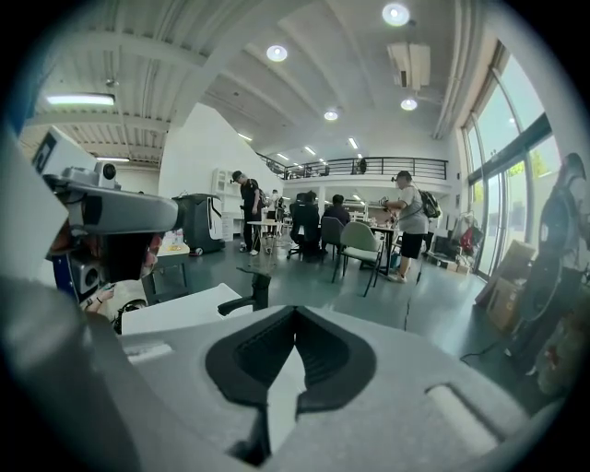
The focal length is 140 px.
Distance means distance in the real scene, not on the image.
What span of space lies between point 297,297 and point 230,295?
989mm

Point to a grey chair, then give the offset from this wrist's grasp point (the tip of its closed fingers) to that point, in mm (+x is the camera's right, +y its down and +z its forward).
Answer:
[358, 244], offset (640, 30, 1276)

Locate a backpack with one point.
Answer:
(430, 205)

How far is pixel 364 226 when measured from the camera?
1.286 meters

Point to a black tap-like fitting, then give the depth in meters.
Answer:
(261, 291), 0.303 meters

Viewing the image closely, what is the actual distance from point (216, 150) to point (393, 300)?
4.668 metres

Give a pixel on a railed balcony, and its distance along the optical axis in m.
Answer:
(369, 167), 4.984 m

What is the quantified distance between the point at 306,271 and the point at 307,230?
723mm

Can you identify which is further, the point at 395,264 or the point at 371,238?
the point at 395,264

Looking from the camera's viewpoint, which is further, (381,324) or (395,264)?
(395,264)

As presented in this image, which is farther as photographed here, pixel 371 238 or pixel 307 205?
pixel 307 205

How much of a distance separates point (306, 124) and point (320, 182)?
9.741 feet

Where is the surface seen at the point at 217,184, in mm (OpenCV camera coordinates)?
(-2030, -1309, 3045)

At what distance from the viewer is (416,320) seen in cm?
94.9

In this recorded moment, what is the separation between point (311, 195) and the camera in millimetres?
2261

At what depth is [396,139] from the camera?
4.081 m

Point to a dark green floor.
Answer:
[442,305]

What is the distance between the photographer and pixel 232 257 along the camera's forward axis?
223.8 centimetres

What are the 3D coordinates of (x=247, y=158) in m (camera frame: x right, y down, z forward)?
(-1.592, -2.486, 3.850)

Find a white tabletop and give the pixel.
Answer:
[175, 313]

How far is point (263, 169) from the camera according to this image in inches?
178.78

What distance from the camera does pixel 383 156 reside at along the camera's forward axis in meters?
4.564

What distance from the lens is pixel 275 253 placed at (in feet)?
8.852
